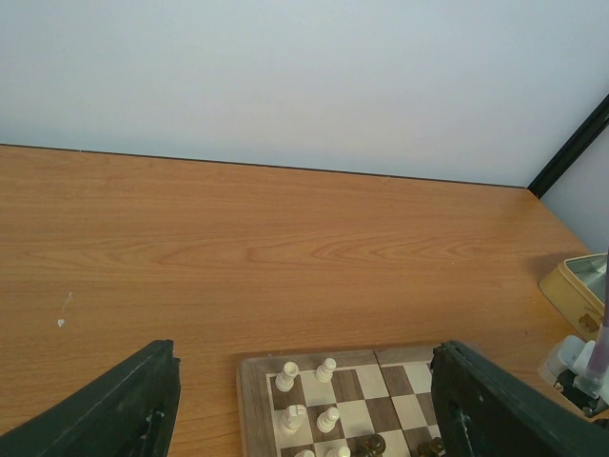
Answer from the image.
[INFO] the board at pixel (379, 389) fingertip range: 12.1 in.
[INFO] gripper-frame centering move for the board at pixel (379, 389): 2.9 in right; 8.9 in down.
